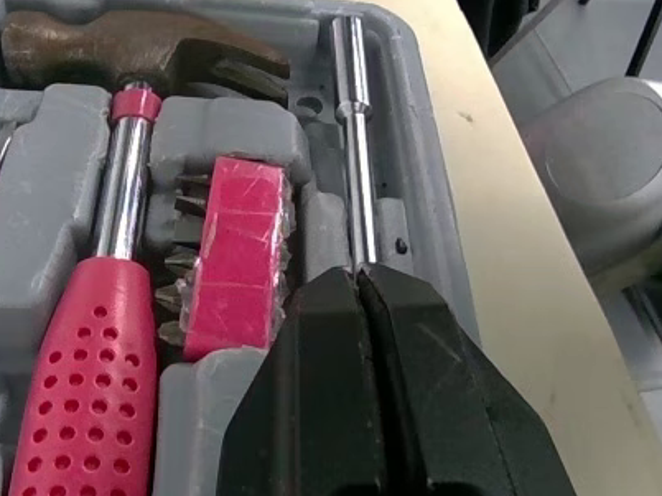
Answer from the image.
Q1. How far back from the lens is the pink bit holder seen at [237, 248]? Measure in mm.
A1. Somewhere near 132 mm.

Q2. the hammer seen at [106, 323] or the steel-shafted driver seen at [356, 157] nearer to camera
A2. The hammer, by the look of it.

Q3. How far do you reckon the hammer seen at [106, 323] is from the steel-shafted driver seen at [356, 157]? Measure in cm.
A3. It comes to 6.9 cm.

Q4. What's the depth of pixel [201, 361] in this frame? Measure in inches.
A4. 4.5 in from the camera.

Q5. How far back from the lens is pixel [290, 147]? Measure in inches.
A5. Looks like 5.8 in.

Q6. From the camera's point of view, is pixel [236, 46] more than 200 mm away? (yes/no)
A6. No

